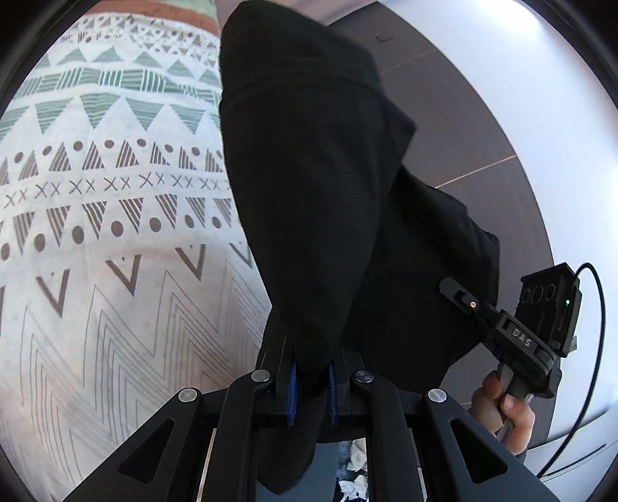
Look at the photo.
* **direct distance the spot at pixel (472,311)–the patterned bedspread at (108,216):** 13.8 inches.
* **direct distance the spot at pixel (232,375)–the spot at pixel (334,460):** 26.0 inches.
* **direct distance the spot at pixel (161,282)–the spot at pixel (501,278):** 48.8 inches.
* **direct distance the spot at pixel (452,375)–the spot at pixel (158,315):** 54.0 inches.
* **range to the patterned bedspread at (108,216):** 6.6 inches.
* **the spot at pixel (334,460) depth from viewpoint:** 23.6 inches.
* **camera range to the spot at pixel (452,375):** 40.9 inches.
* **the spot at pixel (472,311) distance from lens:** 6.6 inches.
